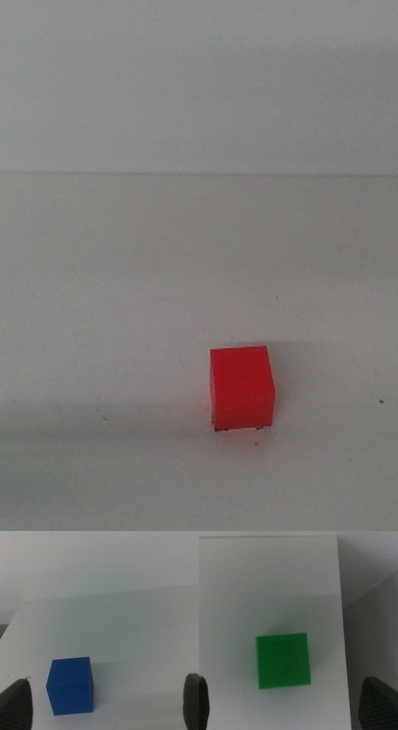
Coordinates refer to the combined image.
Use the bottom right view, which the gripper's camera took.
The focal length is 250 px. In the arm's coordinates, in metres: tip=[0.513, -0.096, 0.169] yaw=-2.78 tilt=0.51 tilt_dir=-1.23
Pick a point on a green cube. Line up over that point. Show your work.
Green cube: pixel (282, 661)
Where the gripper would land: (276, 683)
Error right in the picture ≈ 0.006 m
Error up in the picture ≈ 0.020 m
Picture right, in the arm's axes = (cos(yaw), sin(yaw)) = (cos(-2.78), sin(-2.78)) = (-0.935, -0.354)
Picture up, in the arm's axes = (-sin(yaw), cos(yaw)) = (0.354, -0.935)
Move = error right · picture right + error up · picture up = 0.006 · (-0.935, -0.354) + 0.020 · (0.354, -0.935) = (0.001, -0.021) m
New position = tip + move = (0.513, -0.096) + (0.001, -0.021) = (0.514, -0.117) m
Length of the move = √(0.001² + (-0.021)²) = 0.021 m
Already lined up (within 0.02 m)? 0.021 ≥ 0.02, so no
